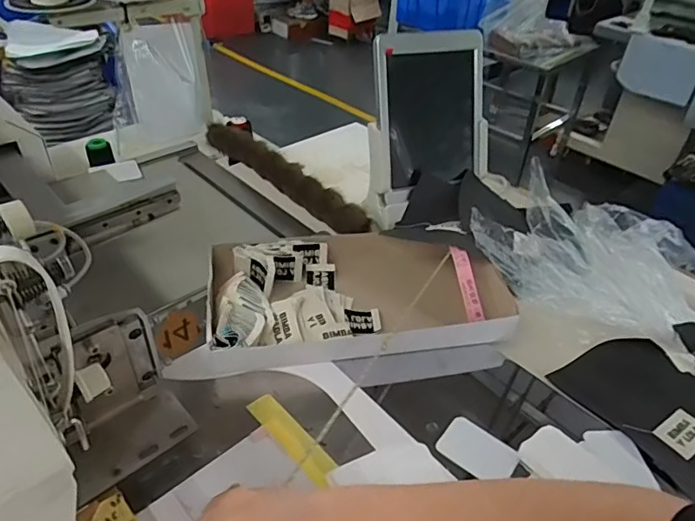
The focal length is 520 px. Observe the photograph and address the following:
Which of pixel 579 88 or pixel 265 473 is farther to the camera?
pixel 579 88

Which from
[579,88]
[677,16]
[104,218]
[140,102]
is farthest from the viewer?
[579,88]

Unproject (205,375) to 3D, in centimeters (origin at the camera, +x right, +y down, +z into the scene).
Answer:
(-13.3, 10.7, 49.2)

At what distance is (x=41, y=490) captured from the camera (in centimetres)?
23.1

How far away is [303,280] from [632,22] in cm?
181.5

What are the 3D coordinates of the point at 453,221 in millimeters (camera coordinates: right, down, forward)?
(127, -47, 631)

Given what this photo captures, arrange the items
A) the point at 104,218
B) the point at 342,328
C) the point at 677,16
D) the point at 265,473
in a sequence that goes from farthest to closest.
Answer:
the point at 677,16 → the point at 104,218 → the point at 342,328 → the point at 265,473

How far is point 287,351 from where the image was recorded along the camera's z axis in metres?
0.507

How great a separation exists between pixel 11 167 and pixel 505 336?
2.006ft

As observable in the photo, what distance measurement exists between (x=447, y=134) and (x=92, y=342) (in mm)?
499

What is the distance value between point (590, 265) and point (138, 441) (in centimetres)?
48.3

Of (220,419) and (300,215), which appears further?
(300,215)

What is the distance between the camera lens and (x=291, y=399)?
0.477m

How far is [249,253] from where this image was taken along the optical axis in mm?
576

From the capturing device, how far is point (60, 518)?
25.7cm

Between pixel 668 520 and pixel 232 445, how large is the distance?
0.313m

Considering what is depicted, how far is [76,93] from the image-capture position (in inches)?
58.38

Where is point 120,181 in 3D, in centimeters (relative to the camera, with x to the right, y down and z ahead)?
(-32.9, -11.4, 76.1)

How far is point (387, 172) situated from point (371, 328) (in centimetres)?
21.4

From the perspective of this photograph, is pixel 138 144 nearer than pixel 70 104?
Yes

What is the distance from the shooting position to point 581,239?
575mm

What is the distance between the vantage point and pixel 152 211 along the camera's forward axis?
0.626 metres

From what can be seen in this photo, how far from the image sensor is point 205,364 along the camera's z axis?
1.620ft
